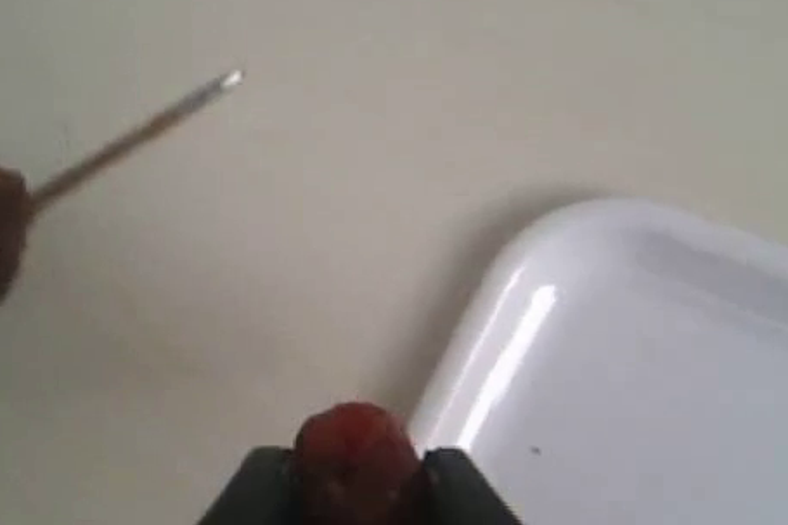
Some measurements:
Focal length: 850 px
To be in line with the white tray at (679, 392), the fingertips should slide 7 cm to the right.
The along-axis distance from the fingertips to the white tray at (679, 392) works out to 6 cm.
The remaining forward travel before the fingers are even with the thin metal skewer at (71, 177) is 19 cm.
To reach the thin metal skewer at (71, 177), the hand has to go left.
